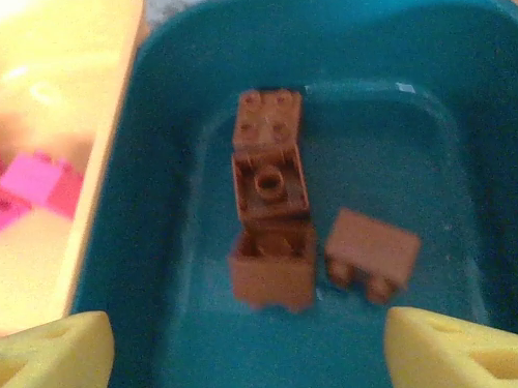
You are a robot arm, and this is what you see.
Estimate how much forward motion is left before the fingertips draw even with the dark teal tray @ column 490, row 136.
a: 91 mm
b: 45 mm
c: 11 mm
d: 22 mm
a
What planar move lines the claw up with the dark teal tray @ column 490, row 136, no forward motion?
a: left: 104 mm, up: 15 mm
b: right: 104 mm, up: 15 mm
b
